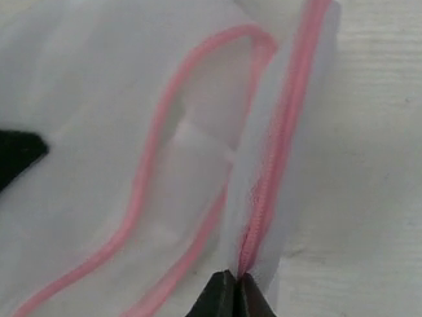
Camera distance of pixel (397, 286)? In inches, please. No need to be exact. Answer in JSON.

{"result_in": 11}

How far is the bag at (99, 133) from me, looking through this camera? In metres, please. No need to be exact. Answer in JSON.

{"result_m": 0.30}

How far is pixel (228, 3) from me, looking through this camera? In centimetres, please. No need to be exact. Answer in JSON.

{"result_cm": 28}

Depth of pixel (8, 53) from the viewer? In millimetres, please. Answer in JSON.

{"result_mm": 316}

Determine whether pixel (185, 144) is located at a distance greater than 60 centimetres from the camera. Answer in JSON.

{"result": false}

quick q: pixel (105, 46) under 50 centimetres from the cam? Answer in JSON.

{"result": true}

